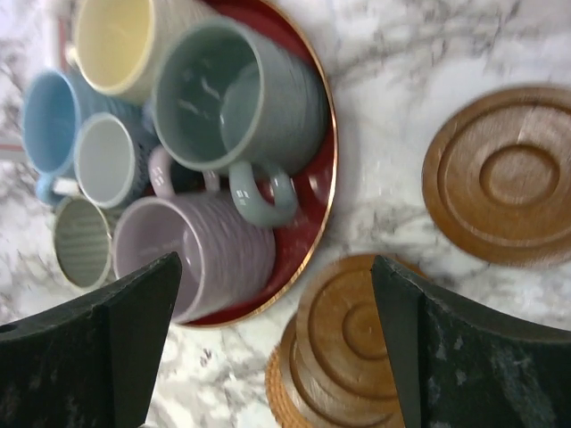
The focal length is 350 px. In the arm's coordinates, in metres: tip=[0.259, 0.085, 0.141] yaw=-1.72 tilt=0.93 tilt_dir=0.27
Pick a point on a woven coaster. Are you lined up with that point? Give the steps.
Woven coaster: pixel (274, 387)
Spot straight below the gripper: (365, 233)
Gap right in the picture ≈ -0.078 m
Gap up in the picture ≈ -0.135 m
Picture right, in the arm's axes = (cos(yaw), sin(yaw)) = (cos(-1.72), sin(-1.72)) = (-0.149, -0.989)
Picture up, in the arm's axes = (-sin(yaw), cos(yaw)) = (0.989, -0.149)
Move = gap right × picture right + gap up × picture up = -0.078 × (-0.149, -0.989) + (-0.135) × (0.989, -0.149) = (-0.122, 0.097) m
Target = tip + move = (0.259, 0.085) + (-0.122, 0.097) = (0.137, 0.182) m
Distance to move = √((-0.122)² + 0.097²) = 0.156 m
Lined up (within 0.02 m)? 0.156 ≥ 0.02, so no
